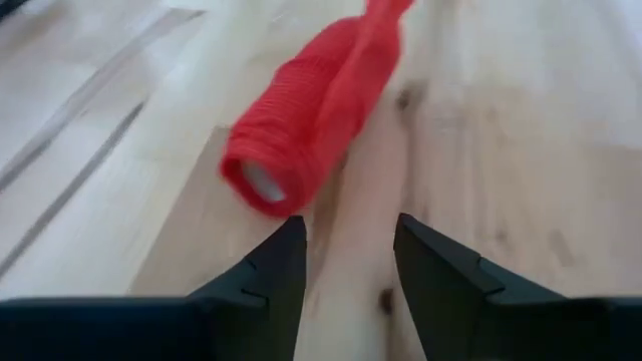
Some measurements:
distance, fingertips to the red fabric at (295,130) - 0.039 m
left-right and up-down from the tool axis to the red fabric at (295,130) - left by 0.018 m, up by 0.033 m
